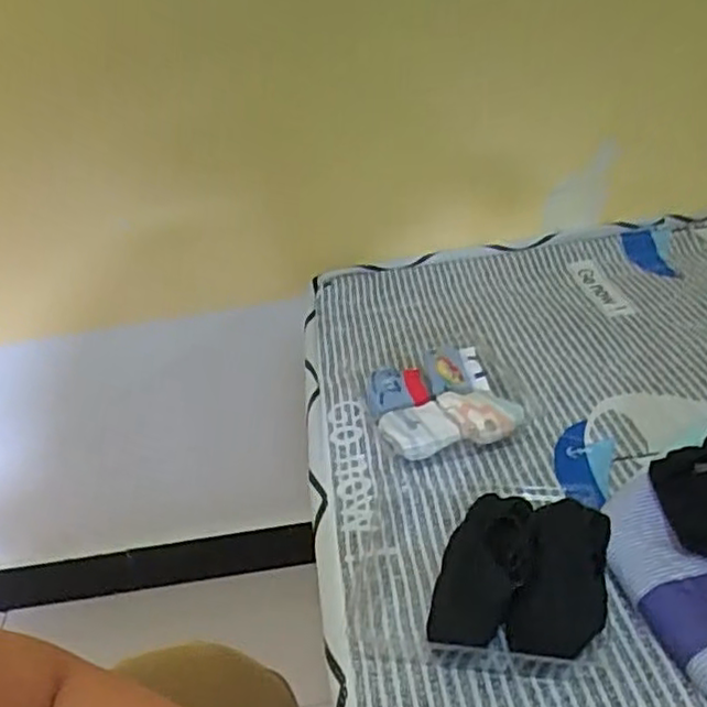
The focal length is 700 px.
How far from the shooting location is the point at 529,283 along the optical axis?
2.566 ft

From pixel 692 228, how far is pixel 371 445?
53.0 centimetres

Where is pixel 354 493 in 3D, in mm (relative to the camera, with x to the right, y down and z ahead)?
(0, 105, 527)

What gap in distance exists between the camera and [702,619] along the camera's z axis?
0.390m

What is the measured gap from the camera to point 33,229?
0.888 meters

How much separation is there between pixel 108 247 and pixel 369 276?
0.341 meters

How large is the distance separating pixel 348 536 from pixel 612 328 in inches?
14.13

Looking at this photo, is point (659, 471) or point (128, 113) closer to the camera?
point (659, 471)

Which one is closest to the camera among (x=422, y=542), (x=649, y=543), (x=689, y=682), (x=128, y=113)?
(x=689, y=682)

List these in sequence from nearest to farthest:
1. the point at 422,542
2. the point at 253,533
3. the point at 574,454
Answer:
1. the point at 422,542
2. the point at 574,454
3. the point at 253,533

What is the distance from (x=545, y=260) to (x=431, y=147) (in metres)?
0.222

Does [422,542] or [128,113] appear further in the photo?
[128,113]

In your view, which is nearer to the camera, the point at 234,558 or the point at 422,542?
the point at 422,542

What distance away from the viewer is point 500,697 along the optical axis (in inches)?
14.80

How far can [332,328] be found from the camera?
0.761 m

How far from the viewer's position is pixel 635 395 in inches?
23.04

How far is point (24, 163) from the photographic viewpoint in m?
0.700

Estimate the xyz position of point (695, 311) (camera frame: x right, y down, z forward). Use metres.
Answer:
(0.338, -0.042, 0.697)

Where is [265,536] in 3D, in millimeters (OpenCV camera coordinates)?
(-127, 266, 1023)

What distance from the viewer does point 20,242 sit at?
890 mm

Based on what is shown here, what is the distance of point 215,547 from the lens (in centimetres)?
102.6

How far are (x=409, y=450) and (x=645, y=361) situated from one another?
0.256 meters

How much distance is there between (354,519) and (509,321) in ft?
0.996
